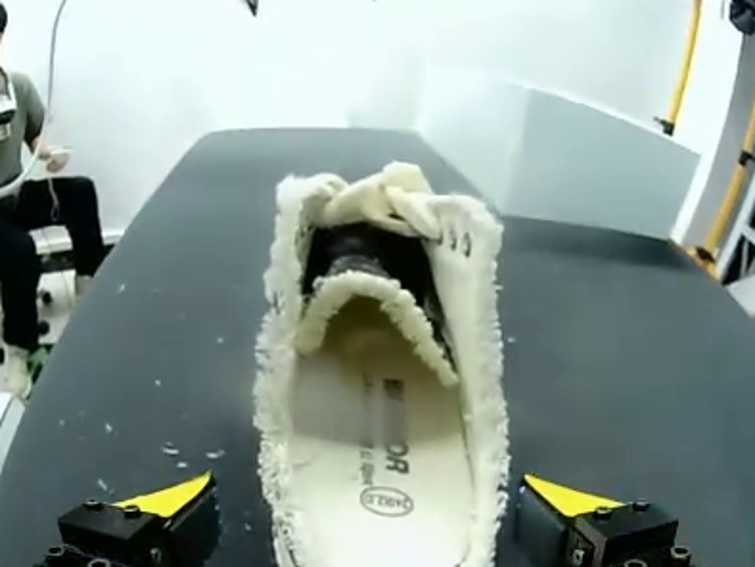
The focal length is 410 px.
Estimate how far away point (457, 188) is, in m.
0.44
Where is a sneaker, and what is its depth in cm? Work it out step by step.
Position in the image: (376, 453)
Edges: (255, 405), (502, 397)
Span in pixels = √((502 − 255)² + (405 − 397)²) = 247 px
Physical span ≈ 8.1 cm
Depth = focal length × physical span / span in pixels = 410 × 8.1 / 247 = 13.4 cm
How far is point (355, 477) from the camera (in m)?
0.13
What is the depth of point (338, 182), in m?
0.18
